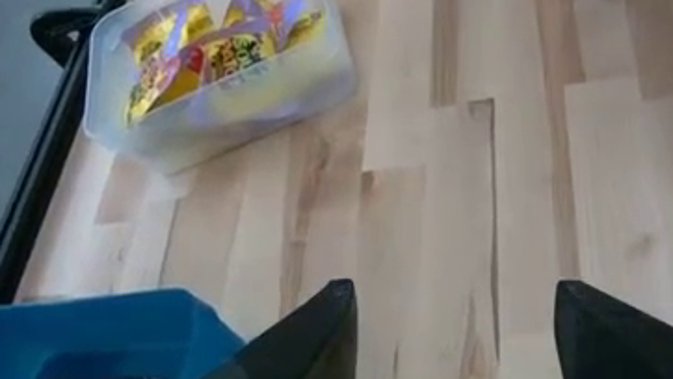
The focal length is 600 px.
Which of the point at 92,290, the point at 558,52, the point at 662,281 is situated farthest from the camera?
the point at 92,290

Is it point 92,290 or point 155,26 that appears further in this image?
point 155,26

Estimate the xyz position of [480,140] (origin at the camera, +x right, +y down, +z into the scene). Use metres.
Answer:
(0.090, -0.031, 0.368)

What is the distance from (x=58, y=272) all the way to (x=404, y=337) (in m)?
0.278

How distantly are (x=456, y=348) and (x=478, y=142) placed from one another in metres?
0.129

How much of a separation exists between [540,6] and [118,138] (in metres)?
0.302

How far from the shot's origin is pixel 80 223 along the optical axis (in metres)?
0.481

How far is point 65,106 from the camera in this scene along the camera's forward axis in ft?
1.771

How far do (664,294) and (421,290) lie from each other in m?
0.127

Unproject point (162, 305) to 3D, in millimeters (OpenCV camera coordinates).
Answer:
(-92, 63, 335)

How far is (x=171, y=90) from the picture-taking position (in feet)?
1.403

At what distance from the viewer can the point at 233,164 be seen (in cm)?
44.5

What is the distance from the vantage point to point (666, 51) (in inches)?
13.48

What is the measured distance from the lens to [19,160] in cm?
214.2

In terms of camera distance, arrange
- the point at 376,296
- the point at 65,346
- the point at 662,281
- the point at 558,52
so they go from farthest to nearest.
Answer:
the point at 65,346
the point at 558,52
the point at 376,296
the point at 662,281

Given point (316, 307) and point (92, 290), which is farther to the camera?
point (92, 290)

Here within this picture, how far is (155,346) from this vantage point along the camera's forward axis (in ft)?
1.269

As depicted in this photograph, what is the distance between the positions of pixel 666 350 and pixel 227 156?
0.401 meters

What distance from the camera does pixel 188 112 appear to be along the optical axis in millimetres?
412

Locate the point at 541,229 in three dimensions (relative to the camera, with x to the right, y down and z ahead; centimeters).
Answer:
(11.4, 2.2, 32.2)

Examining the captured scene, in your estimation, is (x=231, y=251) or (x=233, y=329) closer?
(x=233, y=329)

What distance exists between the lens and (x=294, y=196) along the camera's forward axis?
1.339 ft

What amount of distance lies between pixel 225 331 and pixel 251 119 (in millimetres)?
159
